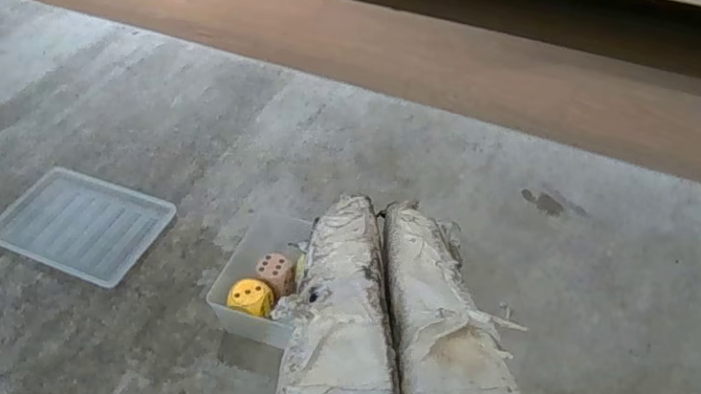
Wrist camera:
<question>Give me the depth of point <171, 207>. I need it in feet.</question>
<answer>3.3</answer>
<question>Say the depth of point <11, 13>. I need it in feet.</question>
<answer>4.9</answer>
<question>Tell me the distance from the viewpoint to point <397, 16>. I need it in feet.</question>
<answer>4.7</answer>
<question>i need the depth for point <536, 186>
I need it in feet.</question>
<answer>3.4</answer>
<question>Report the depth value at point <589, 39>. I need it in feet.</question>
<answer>4.4</answer>
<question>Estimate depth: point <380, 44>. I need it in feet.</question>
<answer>4.4</answer>
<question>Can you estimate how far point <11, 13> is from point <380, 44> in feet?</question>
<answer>2.9</answer>
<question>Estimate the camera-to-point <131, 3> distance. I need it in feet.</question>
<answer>5.0</answer>
